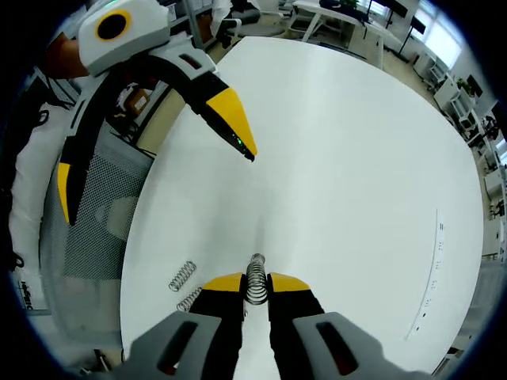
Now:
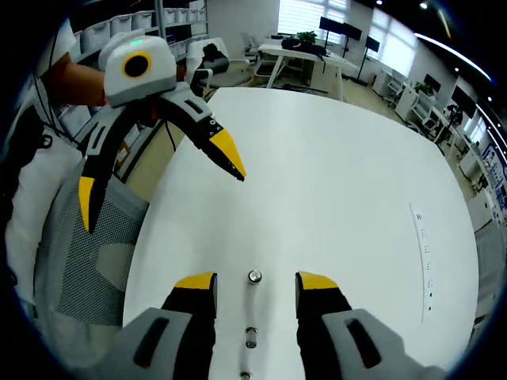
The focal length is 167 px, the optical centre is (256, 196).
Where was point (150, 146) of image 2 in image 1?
[172, 94]
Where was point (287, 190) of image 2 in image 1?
[308, 163]
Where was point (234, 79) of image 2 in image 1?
[265, 30]
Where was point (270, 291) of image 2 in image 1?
hidden
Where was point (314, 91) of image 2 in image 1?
[352, 54]
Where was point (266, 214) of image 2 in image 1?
[280, 188]
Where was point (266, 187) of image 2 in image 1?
[285, 155]
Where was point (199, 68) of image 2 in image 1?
[226, 18]
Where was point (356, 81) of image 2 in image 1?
[397, 56]
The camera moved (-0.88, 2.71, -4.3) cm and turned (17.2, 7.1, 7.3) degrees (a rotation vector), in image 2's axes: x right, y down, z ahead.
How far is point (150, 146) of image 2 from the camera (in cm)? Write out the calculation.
Same point in image 1: (172, 94)
Lens distortion: too large to triangulate
Estimated depth ≈ 146.6 cm
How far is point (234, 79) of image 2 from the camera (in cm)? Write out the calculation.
Same point in image 1: (265, 30)
Lens distortion: too large to triangulate
Estimated depth ≈ 149.5 cm
